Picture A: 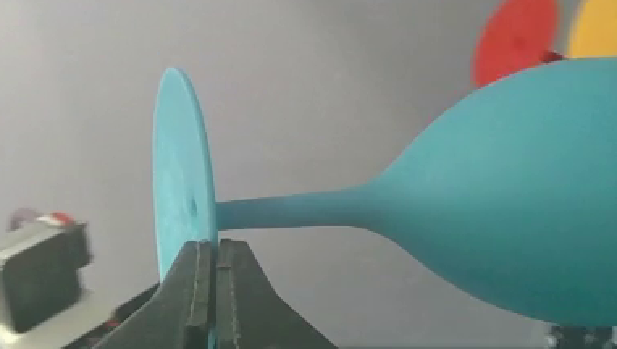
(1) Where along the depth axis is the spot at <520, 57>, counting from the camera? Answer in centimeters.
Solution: The depth is 45.2 centimeters.
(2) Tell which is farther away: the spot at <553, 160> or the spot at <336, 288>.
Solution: The spot at <336, 288> is further.
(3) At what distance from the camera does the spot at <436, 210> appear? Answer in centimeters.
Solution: Around 18.6 centimeters.
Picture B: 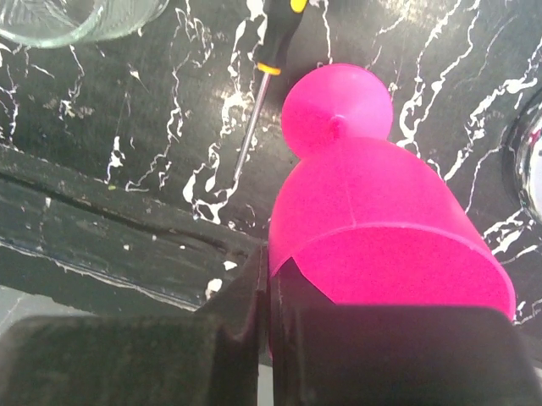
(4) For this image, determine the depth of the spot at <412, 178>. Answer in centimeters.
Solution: 12.0 centimeters from the camera.
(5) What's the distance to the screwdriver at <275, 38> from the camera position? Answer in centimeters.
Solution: 23.9 centimeters from the camera.
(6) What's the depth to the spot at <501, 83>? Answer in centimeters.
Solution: Roughly 26.4 centimeters from the viewpoint.
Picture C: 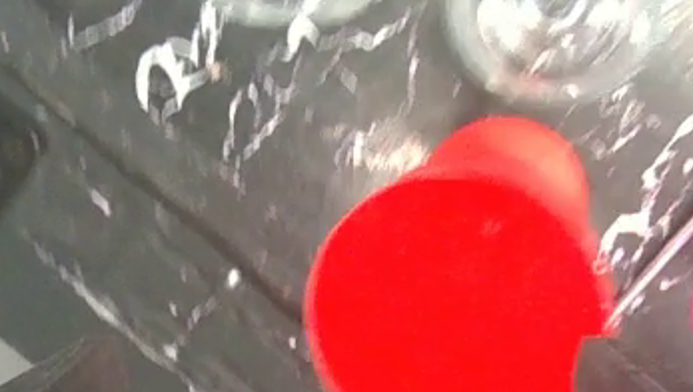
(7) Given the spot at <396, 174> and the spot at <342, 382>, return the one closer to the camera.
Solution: I'd say the spot at <342, 382>.
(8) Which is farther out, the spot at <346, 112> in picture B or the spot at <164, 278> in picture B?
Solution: I think the spot at <164, 278> in picture B.
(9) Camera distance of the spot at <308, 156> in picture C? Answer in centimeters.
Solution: The depth is 40.8 centimeters.
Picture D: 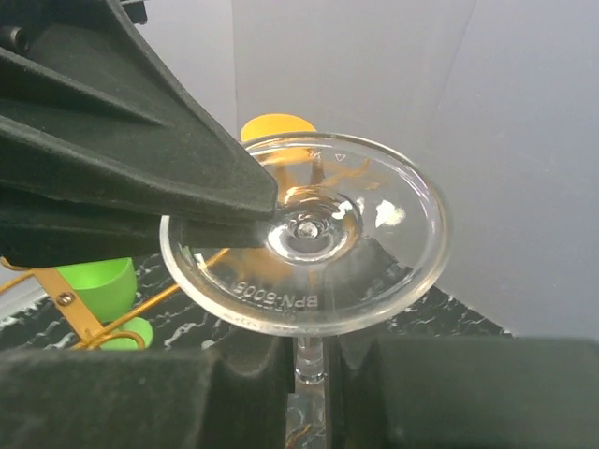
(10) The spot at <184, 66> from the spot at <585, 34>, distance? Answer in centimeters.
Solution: Around 58.9 centimeters.
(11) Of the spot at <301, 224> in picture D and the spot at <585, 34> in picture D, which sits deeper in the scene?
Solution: The farther one is the spot at <585, 34> in picture D.
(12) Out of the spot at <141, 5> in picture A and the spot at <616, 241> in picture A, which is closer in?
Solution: The spot at <616, 241> in picture A is nearer the lens.
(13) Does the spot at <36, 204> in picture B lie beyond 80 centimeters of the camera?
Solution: Nope.
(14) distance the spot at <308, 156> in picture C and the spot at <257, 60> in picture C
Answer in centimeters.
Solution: Close to 5.0 centimeters.
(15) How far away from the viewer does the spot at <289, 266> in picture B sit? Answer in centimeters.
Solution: About 11.4 centimeters from the camera.
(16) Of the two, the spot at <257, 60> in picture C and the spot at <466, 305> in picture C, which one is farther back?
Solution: The spot at <257, 60> in picture C, I'd say.
